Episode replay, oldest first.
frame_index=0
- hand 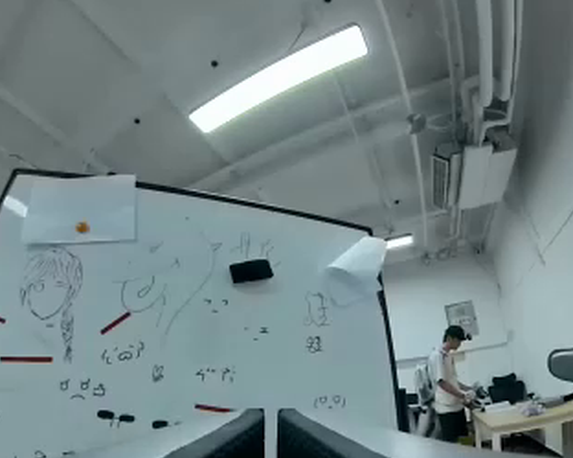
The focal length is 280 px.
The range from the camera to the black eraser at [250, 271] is 70.0 centimetres.
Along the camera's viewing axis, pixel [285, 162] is 297.6 centimetres out.
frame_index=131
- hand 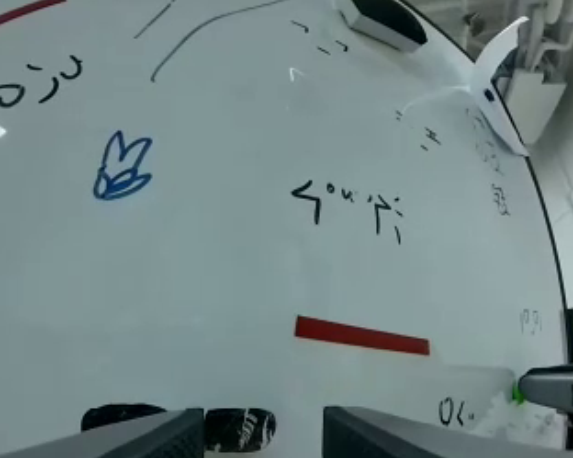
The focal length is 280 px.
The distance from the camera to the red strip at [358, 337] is 14.3 centimetres.
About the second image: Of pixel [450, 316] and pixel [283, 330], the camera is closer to pixel [283, 330].
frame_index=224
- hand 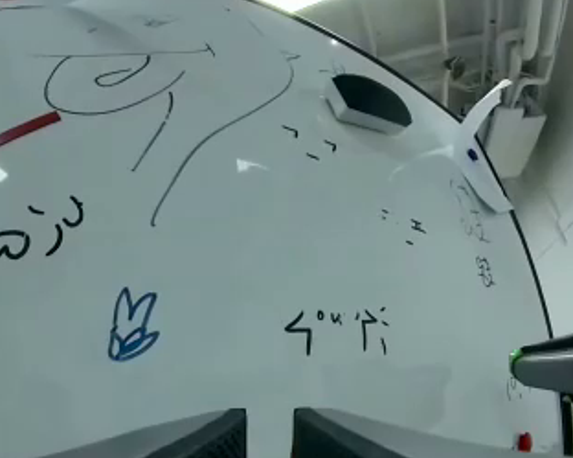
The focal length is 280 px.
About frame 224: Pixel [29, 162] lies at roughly 13.0 centimetres from the camera.
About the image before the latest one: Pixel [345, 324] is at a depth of 14.2 centimetres.
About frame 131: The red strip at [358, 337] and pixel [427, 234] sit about 10.8 centimetres from each other.
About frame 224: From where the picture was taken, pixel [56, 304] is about 10.5 centimetres away.
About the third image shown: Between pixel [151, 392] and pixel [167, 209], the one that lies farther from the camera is pixel [167, 209].
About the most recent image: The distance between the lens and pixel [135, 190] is 15.6 centimetres.
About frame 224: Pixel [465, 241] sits 33.6 centimetres from the camera.
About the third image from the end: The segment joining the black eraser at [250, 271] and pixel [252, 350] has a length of 20.1 centimetres.
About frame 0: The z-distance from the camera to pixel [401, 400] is 71.0 centimetres.
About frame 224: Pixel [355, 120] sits 31.1 centimetres from the camera.
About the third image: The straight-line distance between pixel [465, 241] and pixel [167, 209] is 35.4 centimetres.
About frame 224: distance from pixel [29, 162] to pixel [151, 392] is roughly 15.4 centimetres
